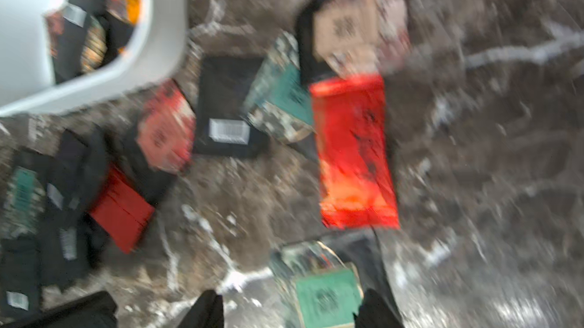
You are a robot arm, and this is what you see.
Operator: Tell me how to nudge the arm so it's aiming right at the green tea bag at (x=325, y=301).
Options: right: 1 inch; up: 5 inches | left: 1 inch; down: 5 inches | left: 1 inch; up: 5 inches | right: 1 inch; down: 5 inches
Robot: right: 1 inch; down: 5 inches
